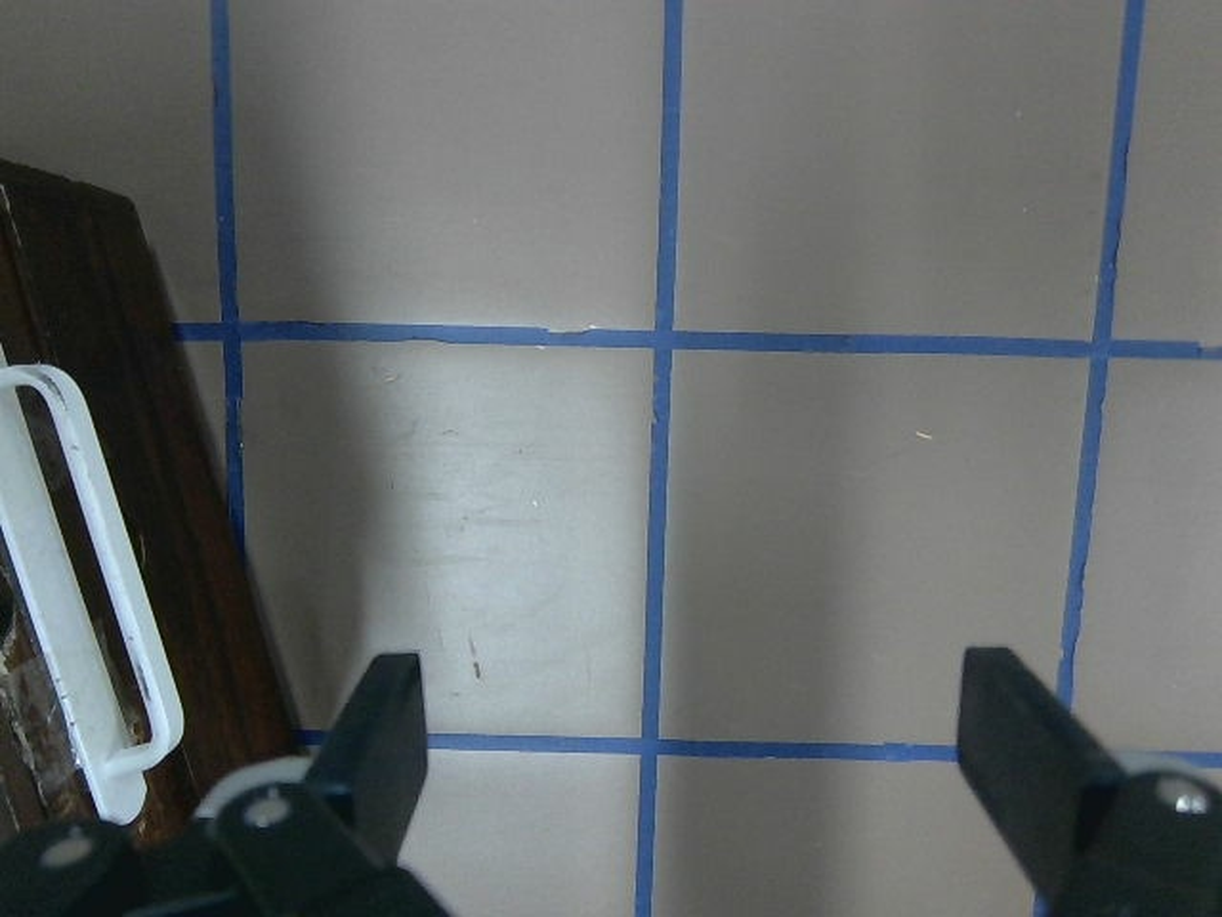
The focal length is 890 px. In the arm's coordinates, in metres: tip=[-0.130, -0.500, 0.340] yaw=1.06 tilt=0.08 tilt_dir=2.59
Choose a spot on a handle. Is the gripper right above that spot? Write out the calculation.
Handle: at (111, 765)
Spot straight below the gripper: (659, 453)
Offset right in the picture ≈ -0.211 m
Offset up in the picture ≈ -0.096 m
Picture right, in the arm's axes = (cos(yaw), sin(yaw)) = (cos(1.06), sin(1.06)) = (0.489, 0.872)
Picture up, in the arm's axes = (-sin(yaw), cos(yaw)) = (-0.872, 0.489)
Move = offset right × picture right + offset up × picture up = -0.211 × (0.489, 0.872) + (-0.096) × (-0.872, 0.489) = (-0.019, -0.231) m
Goal = tip + move = (-0.130, -0.500) + (-0.019, -0.231) = (-0.149, -0.731) m
Length of the move = √((-0.019)² + (-0.231)²) = 0.232 m
Lined up (within 0.02 m)? 0.232 ≥ 0.02, so no
